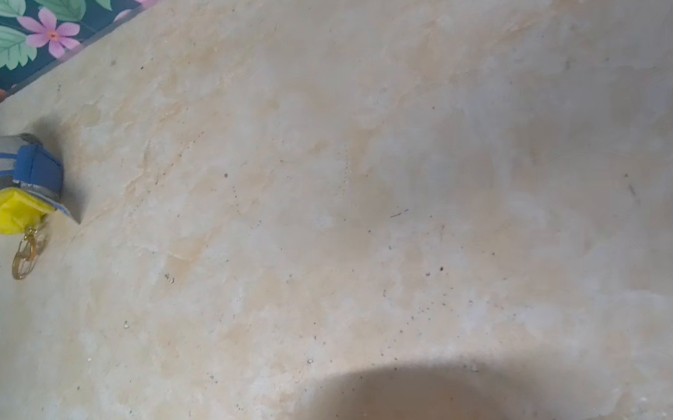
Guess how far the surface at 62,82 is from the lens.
0.457 meters

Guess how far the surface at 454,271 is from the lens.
0.258 meters

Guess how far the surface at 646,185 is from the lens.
0.238 meters

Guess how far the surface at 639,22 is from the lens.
0.266 meters

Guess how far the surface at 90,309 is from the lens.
0.350 meters

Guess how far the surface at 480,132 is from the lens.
0.278 meters

